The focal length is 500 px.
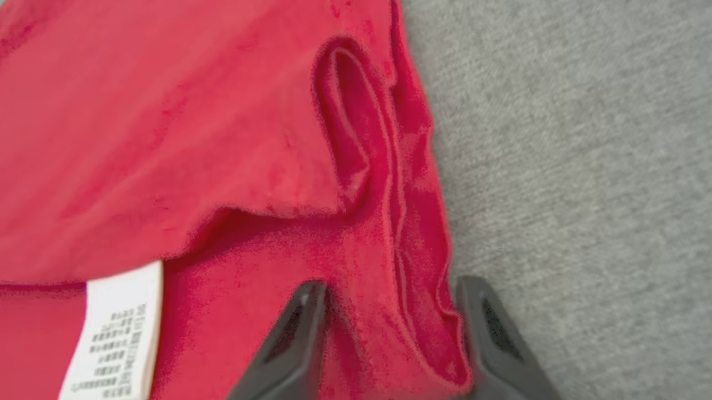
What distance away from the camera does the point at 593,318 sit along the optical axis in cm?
8.4

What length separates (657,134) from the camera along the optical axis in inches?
3.67

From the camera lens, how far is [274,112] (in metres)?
0.119

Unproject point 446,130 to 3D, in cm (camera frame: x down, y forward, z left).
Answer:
(-1.6, 11.4, -2.1)

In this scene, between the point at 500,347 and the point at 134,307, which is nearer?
the point at 500,347

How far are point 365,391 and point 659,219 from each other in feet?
0.205

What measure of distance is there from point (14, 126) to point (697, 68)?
0.746 feet

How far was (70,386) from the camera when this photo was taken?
117mm

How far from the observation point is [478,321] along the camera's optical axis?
85 mm

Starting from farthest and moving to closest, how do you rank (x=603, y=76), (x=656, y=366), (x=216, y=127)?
(x=216, y=127), (x=603, y=76), (x=656, y=366)

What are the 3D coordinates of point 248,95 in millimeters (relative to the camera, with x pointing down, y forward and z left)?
(-29, 143, 29)

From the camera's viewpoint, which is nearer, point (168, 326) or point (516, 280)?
point (516, 280)

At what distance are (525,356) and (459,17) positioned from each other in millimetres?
86

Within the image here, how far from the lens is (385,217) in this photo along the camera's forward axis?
0.331ft

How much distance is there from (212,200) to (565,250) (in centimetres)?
7.7

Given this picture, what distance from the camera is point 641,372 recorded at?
0.255 feet

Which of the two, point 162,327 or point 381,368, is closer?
point 381,368

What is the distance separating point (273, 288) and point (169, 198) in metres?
0.036

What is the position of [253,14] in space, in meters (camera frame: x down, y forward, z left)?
(-0.054, 0.154, 0.030)

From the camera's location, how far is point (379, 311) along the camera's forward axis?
0.095m

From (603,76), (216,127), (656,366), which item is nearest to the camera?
(656,366)

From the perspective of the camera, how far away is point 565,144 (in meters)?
0.100

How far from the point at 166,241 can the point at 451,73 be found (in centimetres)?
7.9
